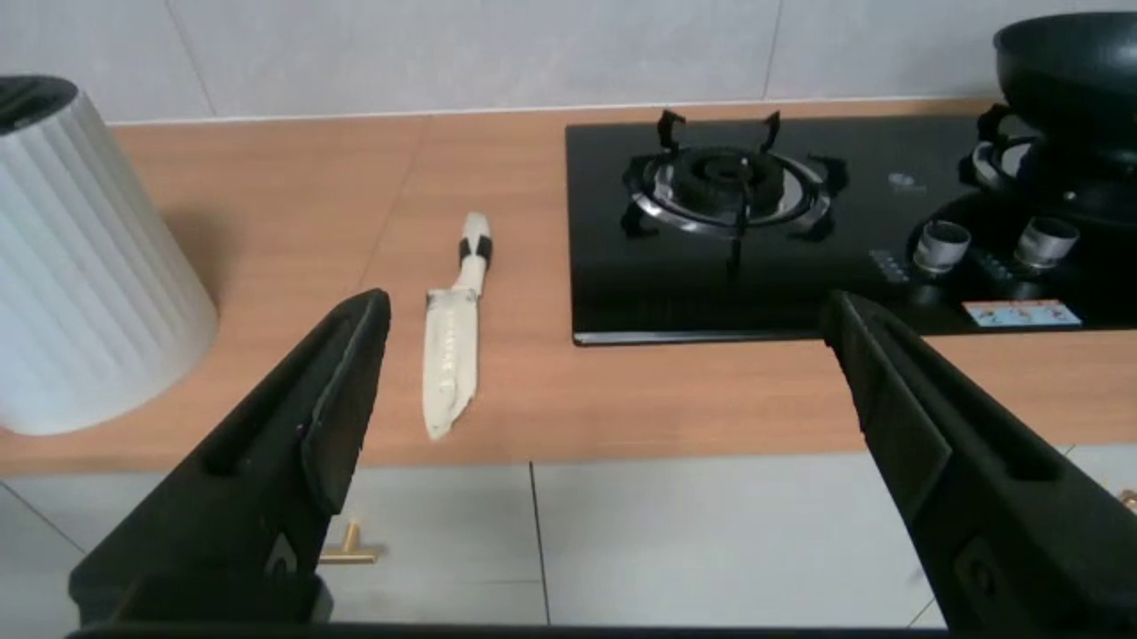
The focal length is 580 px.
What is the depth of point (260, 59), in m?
0.806
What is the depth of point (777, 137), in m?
0.759
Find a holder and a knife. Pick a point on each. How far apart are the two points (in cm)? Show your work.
Holder: pixel (80, 267), depth ≈ 36.0 cm
Knife: pixel (455, 338), depth ≈ 46.9 cm
Gap in the image plane ≈ 21.9 cm
Depth gap = 46.9 − 36.0 = 10.9 cm
Distance = √(gap in the image plane² + depth gap²) = √(21.9² + 10.9²) = 24.5 cm
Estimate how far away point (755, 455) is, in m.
0.429
